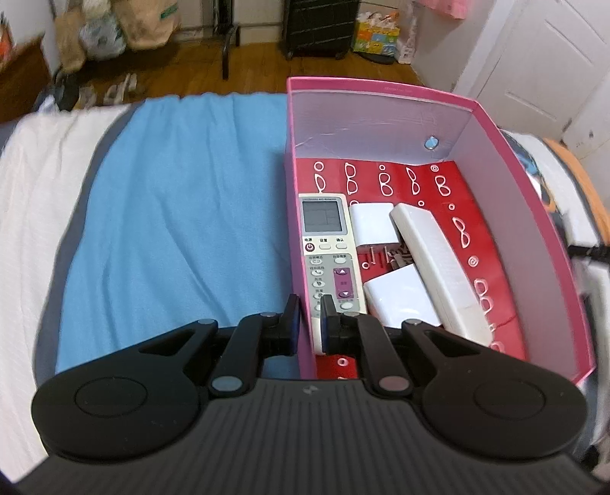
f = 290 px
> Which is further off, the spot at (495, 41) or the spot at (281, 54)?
spot at (281, 54)
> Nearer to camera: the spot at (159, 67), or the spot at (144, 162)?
spot at (144, 162)
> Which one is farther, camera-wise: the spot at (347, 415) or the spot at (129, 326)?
spot at (129, 326)
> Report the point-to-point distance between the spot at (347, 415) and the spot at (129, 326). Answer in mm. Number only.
216
